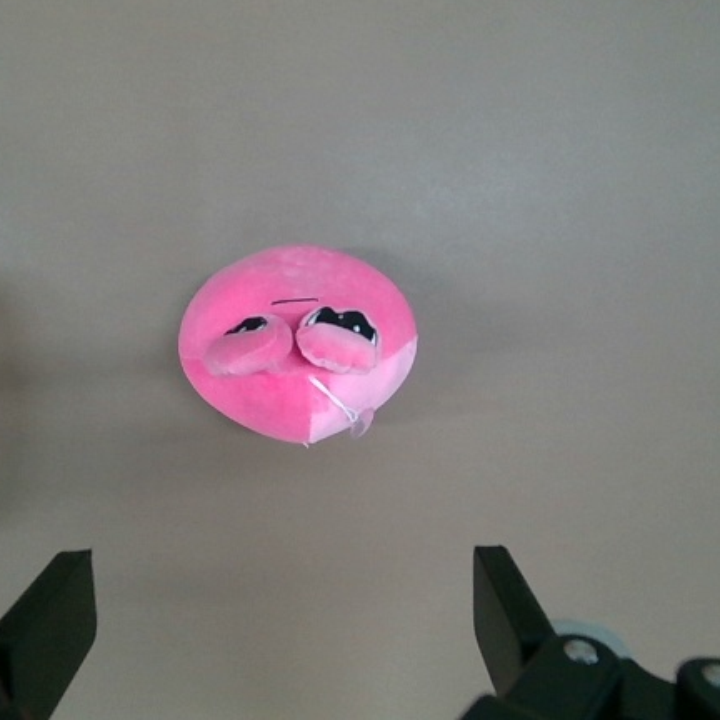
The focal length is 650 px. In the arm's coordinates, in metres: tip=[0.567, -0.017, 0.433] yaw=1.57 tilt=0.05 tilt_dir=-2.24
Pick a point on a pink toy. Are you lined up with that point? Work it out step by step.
Pink toy: at (299, 335)
Spot straight below the gripper: (325, 375)
Error right in the image ≈ -0.016 m
Error up in the image ≈ 0.030 m
Image right, in the arm's axes = (cos(yaw), sin(yaw)) = (cos(1.57), sin(1.57)) = (0.001, 1.000)
Image up, in the arm's axes = (-sin(yaw), cos(yaw)) = (-1.000, 0.001)
Move = error right * image right + error up * image up = -0.016 * (0.001, 1.000) + 0.030 * (-1.000, 0.001) = (-0.030, -0.016) m
New position = tip + move = (0.567, -0.017) + (-0.030, -0.016) = (0.537, -0.033) m
Length of the move = sqrt((-0.030)^2 + (-0.016)^2) = 0.034 m
Lined up (within 0.02 m)? 0.034 >= 0.02, so no
